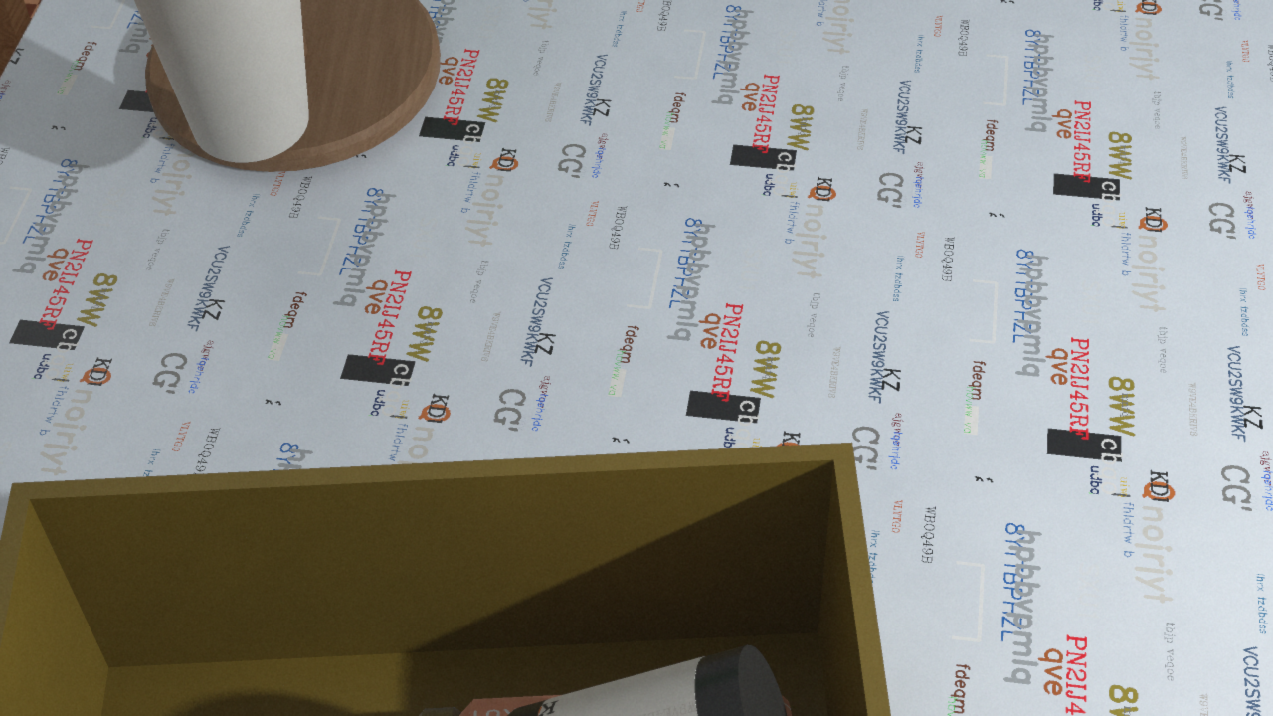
Operator: Would the spot at pixel <197, 676> be more than 1 metre from the camera in this shot? Write 1 for yes and 0 for no.
Robot: 0
Operator: Estimate the camera's range to the spot at pixel <351, 667>.
Robot: About 0.763 metres
Operator: The spot at pixel <154, 470> to the spot at pixel <188, 493>, how far?
Robot: About 0.163 metres
Operator: Say whether the spot at pixel <188, 493> sits closer to the lens than the spot at pixel <1202, 550> does. Write 1 for yes and 0 for no.
Robot: 1
